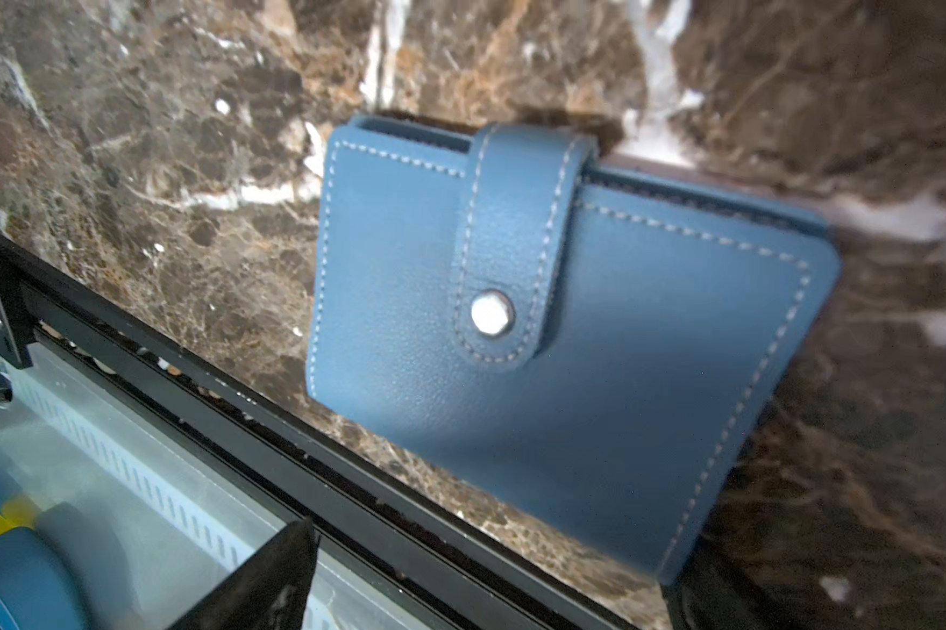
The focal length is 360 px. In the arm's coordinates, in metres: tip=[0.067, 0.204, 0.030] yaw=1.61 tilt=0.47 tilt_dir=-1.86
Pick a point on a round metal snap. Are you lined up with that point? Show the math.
Round metal snap: pixel (492, 312)
Where the gripper would land: (509, 488)
Offset right in the image: about 0.002 m
Offset up in the image: about 0.058 m
Image right, in the arm's axes = (cos(yaw), sin(yaw)) = (cos(1.61), sin(1.61)) = (-0.039, 0.999)
Image up, in the arm's axes = (-sin(yaw), cos(yaw)) = (-0.999, -0.039)
Move = offset right * image right + offset up * image up = 0.002 * (-0.039, 0.999) + 0.058 * (-0.999, -0.039) = (-0.058, 0.000) m
New position = tip + move = (0.067, 0.204) + (-0.058, 0.000) = (0.009, 0.204) m
Distance to move = sqrt((-0.058)^2 + 0.000^2) = 0.058 m
Lined up (within 0.02 m)? 0.058 >= 0.02, so no
